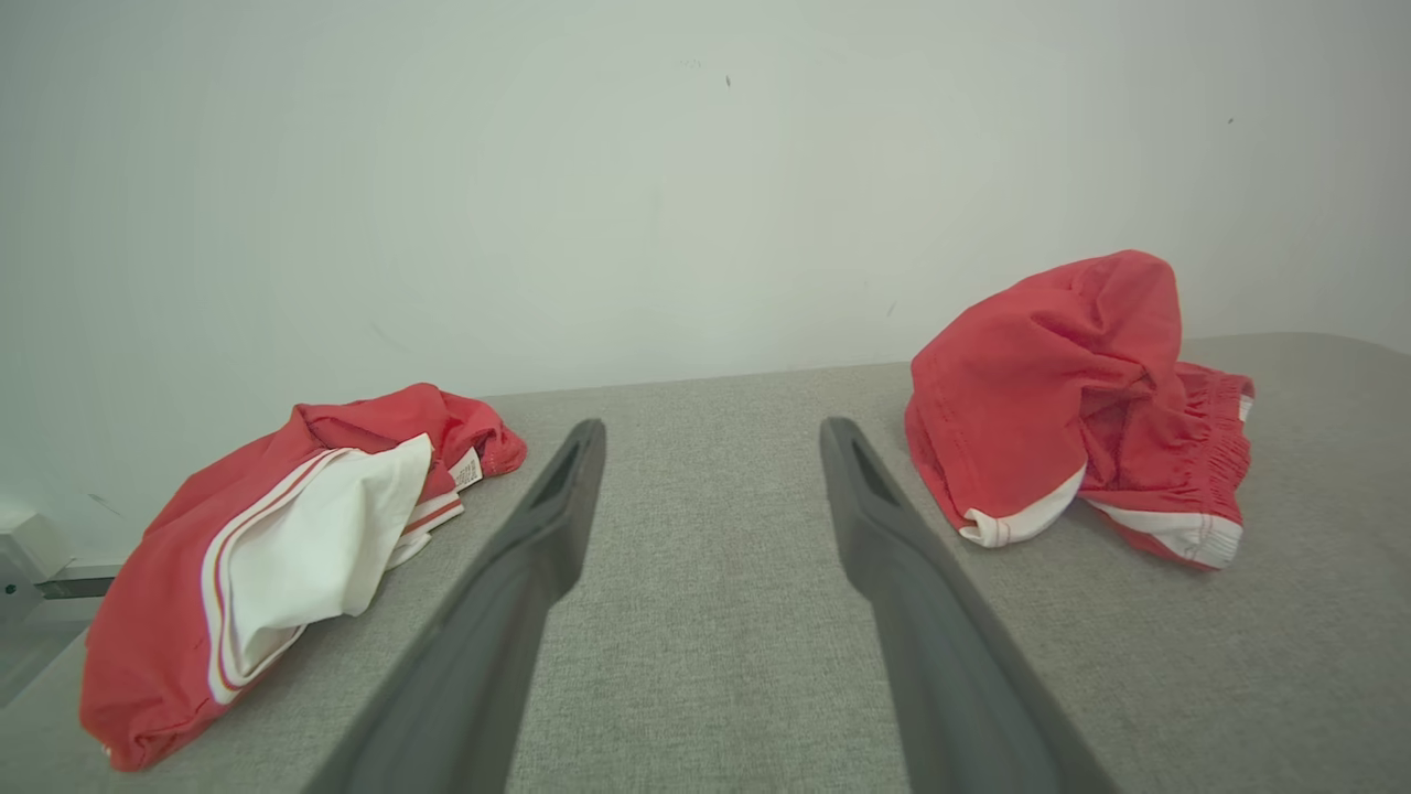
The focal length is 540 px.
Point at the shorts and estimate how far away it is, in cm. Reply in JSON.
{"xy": [1074, 397], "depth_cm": 26.0}
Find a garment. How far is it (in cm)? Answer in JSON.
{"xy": [297, 539], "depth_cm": 24.5}
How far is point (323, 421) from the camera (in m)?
0.34
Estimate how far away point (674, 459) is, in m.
0.35
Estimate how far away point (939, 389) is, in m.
0.31
